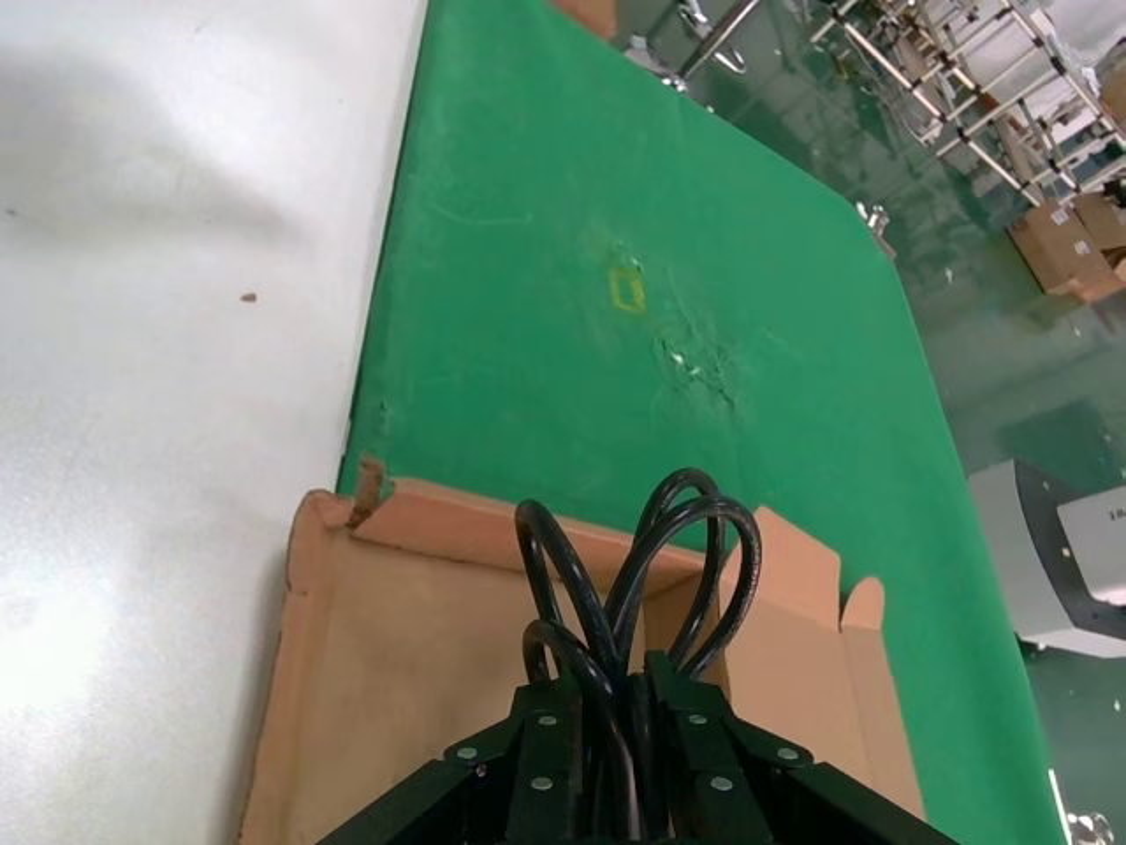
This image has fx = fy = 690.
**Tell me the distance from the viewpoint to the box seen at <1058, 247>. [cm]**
Somewhere near 425 cm.

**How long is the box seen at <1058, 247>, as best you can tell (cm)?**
57 cm, roughly.

